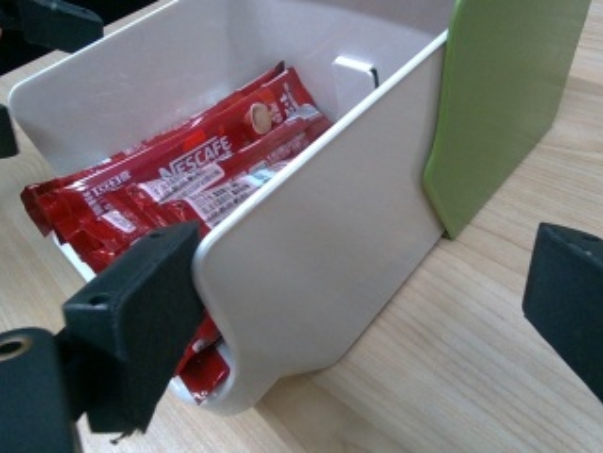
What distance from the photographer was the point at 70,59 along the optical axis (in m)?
0.172

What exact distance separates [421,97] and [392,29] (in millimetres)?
56

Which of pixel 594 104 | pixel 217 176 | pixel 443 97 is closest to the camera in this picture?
pixel 443 97

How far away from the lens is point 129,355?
61 mm

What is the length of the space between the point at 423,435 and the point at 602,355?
100 millimetres

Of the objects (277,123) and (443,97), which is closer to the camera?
(443,97)

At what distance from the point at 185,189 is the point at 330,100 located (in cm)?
9.3

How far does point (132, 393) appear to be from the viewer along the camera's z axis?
6.3 cm

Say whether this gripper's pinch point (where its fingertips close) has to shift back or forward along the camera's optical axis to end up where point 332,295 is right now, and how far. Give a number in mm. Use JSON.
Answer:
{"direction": "forward", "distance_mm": 30}

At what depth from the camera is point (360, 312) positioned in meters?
0.174

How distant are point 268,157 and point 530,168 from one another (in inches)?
6.07

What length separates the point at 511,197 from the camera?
224 millimetres

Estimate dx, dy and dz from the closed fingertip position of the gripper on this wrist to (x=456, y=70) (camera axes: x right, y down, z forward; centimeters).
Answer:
(3.6, -5.7, 1.8)

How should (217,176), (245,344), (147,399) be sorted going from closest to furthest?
1. (147,399)
2. (245,344)
3. (217,176)

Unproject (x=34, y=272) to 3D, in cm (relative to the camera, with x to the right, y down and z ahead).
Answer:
(-16.3, 2.8, 25.9)

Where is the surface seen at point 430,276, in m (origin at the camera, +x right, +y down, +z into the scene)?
(0.064, 0.025, 0.201)

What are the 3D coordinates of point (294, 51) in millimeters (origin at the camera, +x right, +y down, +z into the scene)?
(-3, -94, 221)

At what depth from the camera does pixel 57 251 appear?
267 mm

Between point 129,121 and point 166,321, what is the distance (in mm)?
152

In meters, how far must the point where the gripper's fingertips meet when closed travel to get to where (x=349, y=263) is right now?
0.029

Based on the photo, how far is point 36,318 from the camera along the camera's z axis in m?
0.233

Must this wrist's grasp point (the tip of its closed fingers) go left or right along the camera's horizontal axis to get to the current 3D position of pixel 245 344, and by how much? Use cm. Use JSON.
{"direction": "left", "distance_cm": 2.9}

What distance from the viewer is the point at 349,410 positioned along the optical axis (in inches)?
6.58

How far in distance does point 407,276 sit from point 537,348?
0.063m

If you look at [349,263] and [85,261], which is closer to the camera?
[349,263]

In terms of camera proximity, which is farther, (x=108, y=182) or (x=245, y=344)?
(x=108, y=182)

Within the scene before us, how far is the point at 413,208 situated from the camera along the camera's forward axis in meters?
0.163
